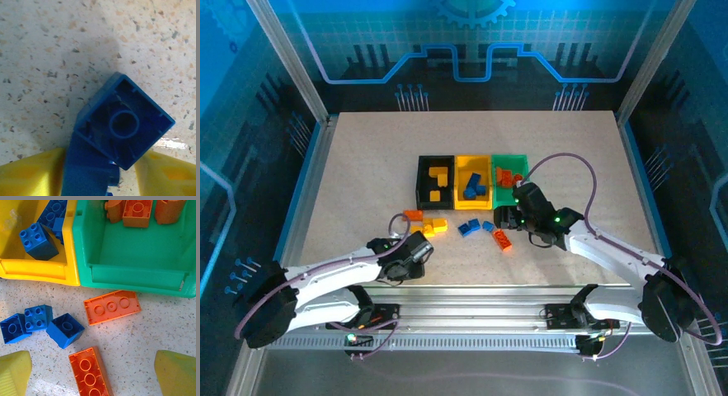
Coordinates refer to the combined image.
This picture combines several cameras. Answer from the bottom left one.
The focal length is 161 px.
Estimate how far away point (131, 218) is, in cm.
19.5
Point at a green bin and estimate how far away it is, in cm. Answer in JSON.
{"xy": [139, 277], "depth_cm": 16.2}
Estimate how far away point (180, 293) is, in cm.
15.6
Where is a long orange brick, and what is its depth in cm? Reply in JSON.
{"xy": [89, 373], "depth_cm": 17.6}
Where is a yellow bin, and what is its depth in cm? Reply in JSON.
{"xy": [32, 267], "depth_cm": 19.5}
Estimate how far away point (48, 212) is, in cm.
22.9
